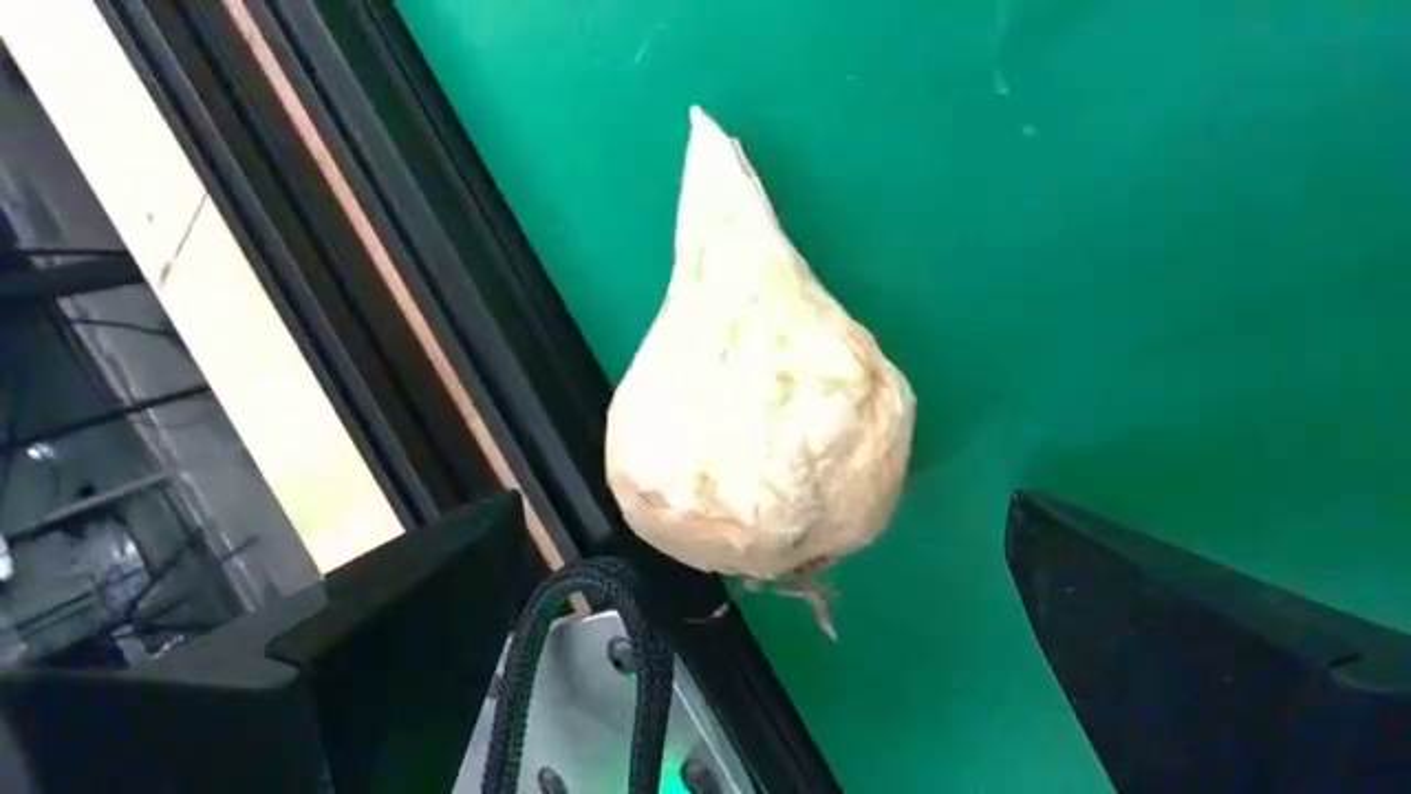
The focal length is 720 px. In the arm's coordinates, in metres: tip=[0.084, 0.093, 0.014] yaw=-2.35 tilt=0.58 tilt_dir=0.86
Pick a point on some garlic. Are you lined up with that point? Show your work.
Garlic: pixel (761, 411)
Going straight down, the gripper lands at: (776, 529)
Offset right in the image ≈ 0.000 m
Offset up in the image ≈ 0.021 m
Image right, in the arm's axes = (cos(yaw), sin(yaw)) = (cos(-2.35), sin(-2.35)) = (-0.703, -0.711)
Image up, in the arm's axes = (-sin(yaw), cos(yaw)) = (0.711, -0.703)
Move = offset right × image right + offset up × image up = 0.000 × (-0.703, -0.711) + 0.021 × (0.711, -0.703) = (0.015, -0.015) m
New position = tip + move = (0.084, 0.093) + (0.015, -0.015) = (0.099, 0.078) m
Length of the move = √(0.015² + (-0.015)²) = 0.021 m
Lined up (within 0.02 m)? 0.021 ≥ 0.02, so no
